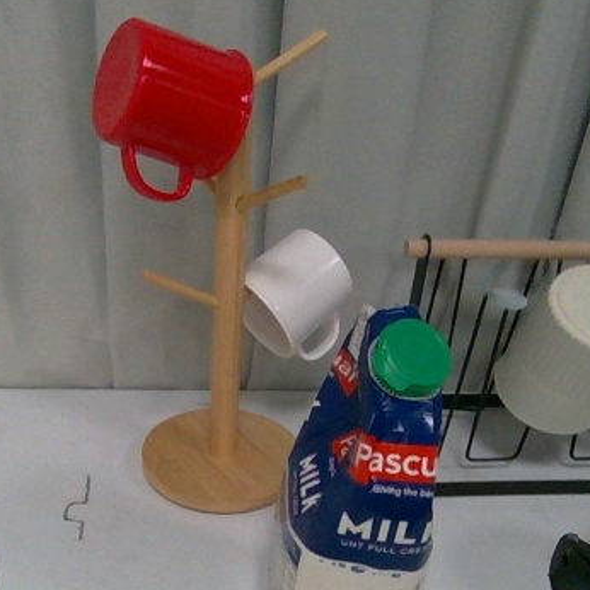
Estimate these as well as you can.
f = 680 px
> If the aim is to nudge the red mug near (173, 99) so it ends up nearer the cup near (297, 283), should the gripper contact the red mug near (173, 99) on its right or left side from the camera's perspective? Format: JSON
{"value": "left"}
> To line the cup near (297, 283) up vertically with the red mug near (173, 99) in the picture, must the cup near (297, 283) slide to the left? Format: JSON
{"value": "yes"}
> Turn the image a quarter turn anticlockwise: which of the cup near (297, 283) or the wooden mug tree near (215, 457) is then nearer the left-hand edge? Format: JSON
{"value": "the cup"}
